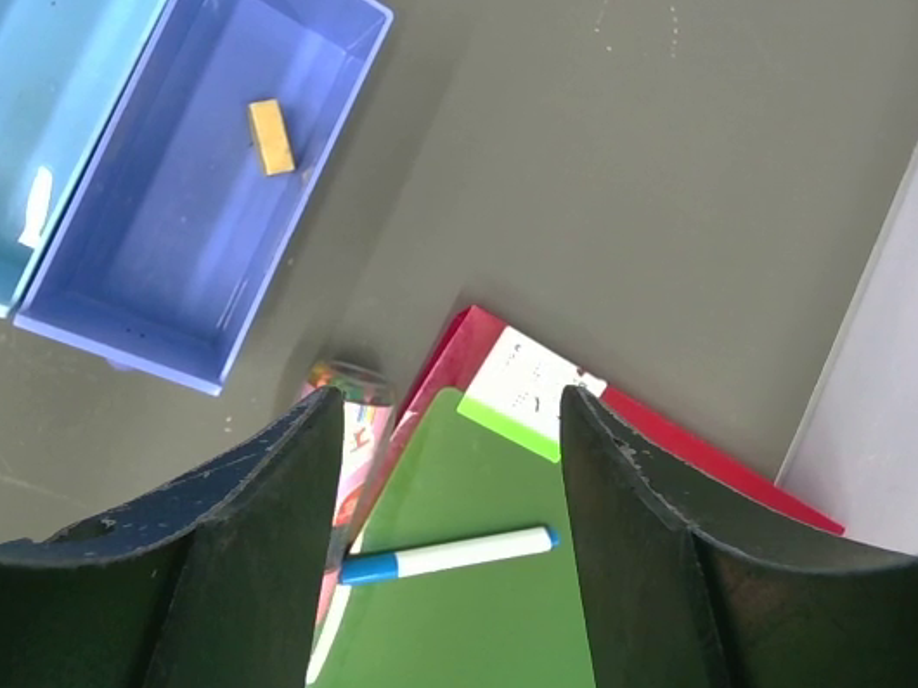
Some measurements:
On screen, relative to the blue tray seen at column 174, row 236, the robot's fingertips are lower.
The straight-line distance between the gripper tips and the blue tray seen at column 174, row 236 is 219 millimeters.
